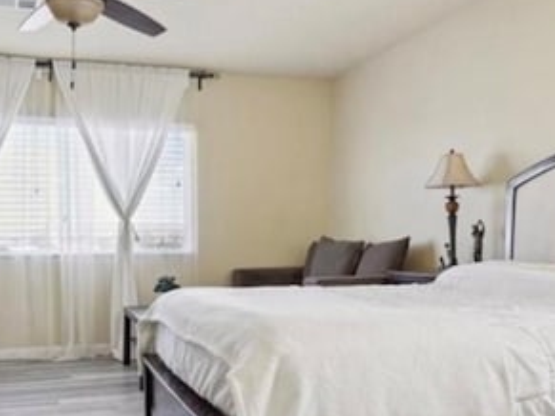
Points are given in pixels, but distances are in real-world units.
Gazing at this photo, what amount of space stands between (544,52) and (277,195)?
2.80 metres

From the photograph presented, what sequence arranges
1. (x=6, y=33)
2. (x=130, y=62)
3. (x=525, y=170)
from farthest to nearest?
(x=130, y=62) > (x=6, y=33) > (x=525, y=170)

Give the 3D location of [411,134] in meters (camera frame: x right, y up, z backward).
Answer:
(0.99, 0.55, -4.85)

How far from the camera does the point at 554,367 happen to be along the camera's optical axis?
76.8 inches

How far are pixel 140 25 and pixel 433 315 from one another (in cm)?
223

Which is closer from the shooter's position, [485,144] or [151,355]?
[151,355]

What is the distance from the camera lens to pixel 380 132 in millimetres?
5274

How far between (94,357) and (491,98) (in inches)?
142

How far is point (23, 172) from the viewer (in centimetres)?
502

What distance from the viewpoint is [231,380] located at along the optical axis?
165 centimetres

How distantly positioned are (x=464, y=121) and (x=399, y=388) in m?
2.90

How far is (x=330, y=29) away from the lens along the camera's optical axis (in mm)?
4587

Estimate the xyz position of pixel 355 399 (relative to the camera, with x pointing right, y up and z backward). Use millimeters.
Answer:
(207, -522, -1684)

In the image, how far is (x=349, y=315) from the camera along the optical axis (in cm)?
204

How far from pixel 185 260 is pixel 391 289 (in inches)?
105

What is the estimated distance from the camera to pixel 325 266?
505 centimetres

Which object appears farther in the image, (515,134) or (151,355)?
(515,134)

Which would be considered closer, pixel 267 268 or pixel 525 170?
pixel 525 170

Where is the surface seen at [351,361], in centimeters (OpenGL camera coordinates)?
(20, -42, -171)

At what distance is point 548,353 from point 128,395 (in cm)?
274

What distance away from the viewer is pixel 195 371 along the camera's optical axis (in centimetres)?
227

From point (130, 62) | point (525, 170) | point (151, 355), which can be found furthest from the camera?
point (130, 62)

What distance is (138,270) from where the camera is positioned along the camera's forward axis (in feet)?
17.6
